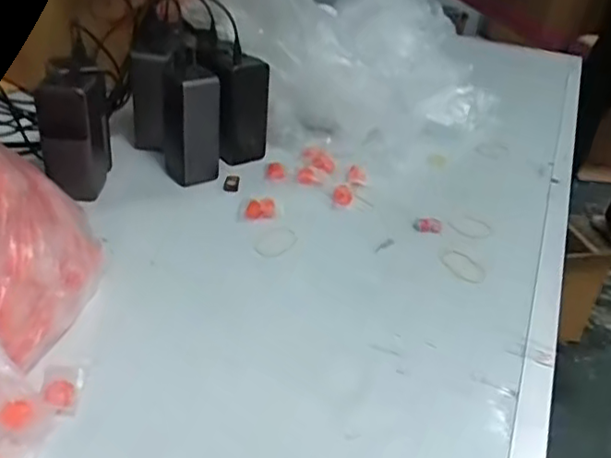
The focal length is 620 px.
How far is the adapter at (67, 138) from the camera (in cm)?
68.8
